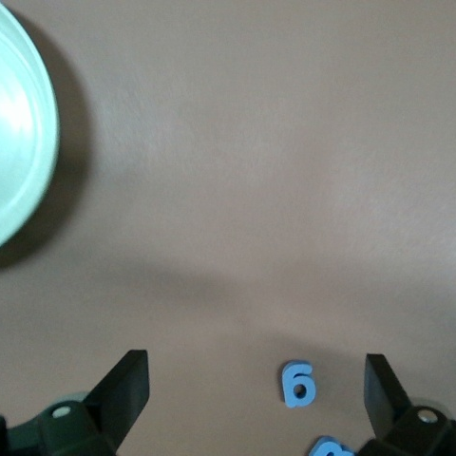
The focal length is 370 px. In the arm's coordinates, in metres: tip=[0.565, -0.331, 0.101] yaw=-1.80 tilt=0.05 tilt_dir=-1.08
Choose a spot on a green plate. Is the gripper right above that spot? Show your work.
Green plate: at (14, 100)
Going straight down, the gripper lands at: (261, 308)
Offset right in the picture ≈ -0.165 m
Offset up in the picture ≈ 0.153 m
Picture right, in the arm's axes = (cos(yaw), sin(yaw)) = (cos(-1.80), sin(-1.80)) = (-0.227, -0.974)
Picture up, in the arm's axes = (-sin(yaw), cos(yaw)) = (0.974, -0.227)
Move = offset right × picture right + offset up × picture up = -0.165 × (-0.227, -0.974) + 0.153 × (0.974, -0.227) = (0.186, 0.126) m
Goal = tip + move = (0.565, -0.331) + (0.186, 0.126) = (0.751, -0.205) m
Length of the move = √(0.186² + 0.126²) = 0.225 m
Lined up (within 0.02 m)? 0.225 ≥ 0.02, so no
